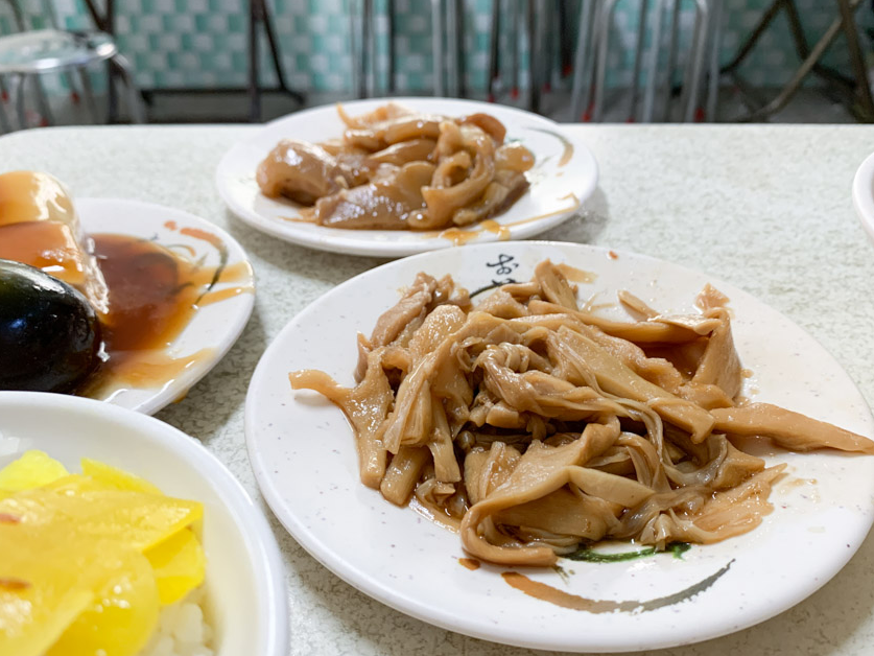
<question>Estimate the camera's range to the white ceramic plate near (486, 598). Round it.</question>
<answer>Approximately 27 centimetres</answer>
<question>What distance is the plate of braised oyster mushroom near (563, 445) from the camera at? Round it.</question>
<answer>Approximately 32 centimetres</answer>
<question>Compare the depth of the stir-fried mushroom near (562, 419) and the yellow pickled radish slice near (104, 513). Which is farther?</question>
<answer>The stir-fried mushroom</answer>
